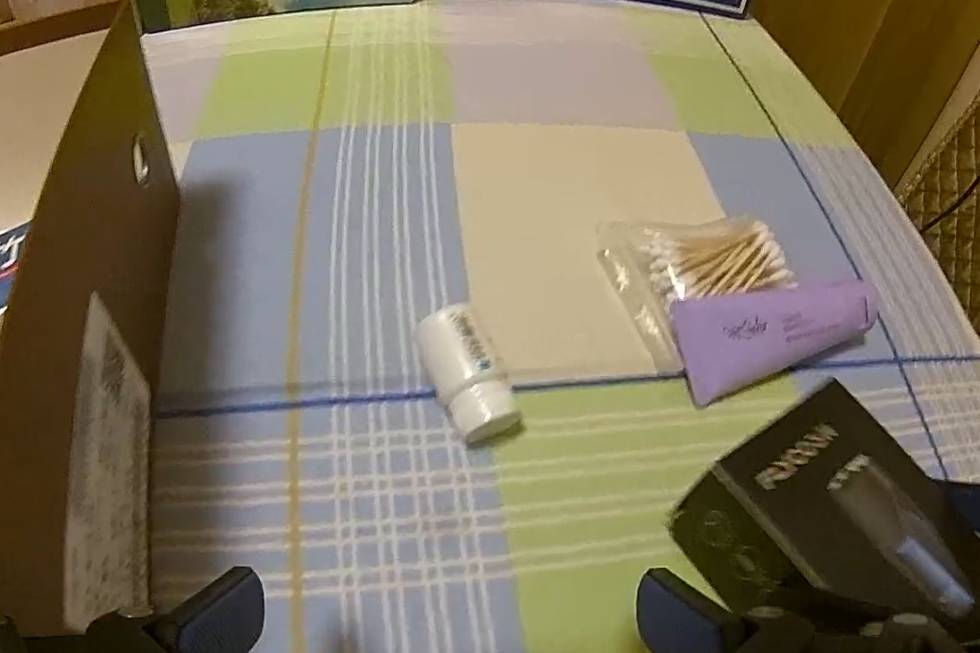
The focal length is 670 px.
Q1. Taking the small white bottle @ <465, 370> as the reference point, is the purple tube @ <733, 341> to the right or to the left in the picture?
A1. right

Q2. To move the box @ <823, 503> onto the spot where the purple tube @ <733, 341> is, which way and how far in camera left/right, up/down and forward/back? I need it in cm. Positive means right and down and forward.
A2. -0.2, -6.0, 7.3

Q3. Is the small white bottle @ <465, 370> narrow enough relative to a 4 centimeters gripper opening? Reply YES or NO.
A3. YES

